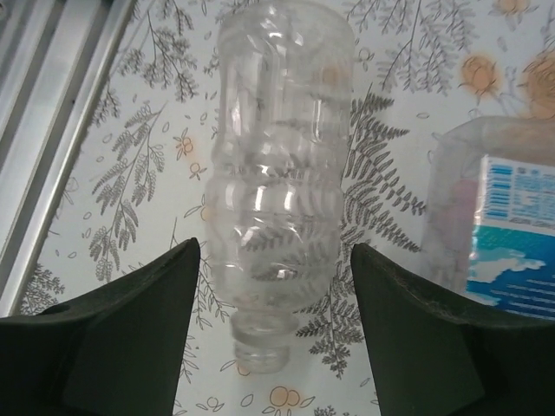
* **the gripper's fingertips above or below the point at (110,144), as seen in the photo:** below
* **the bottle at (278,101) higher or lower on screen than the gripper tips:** higher
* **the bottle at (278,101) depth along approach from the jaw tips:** 2.7 in
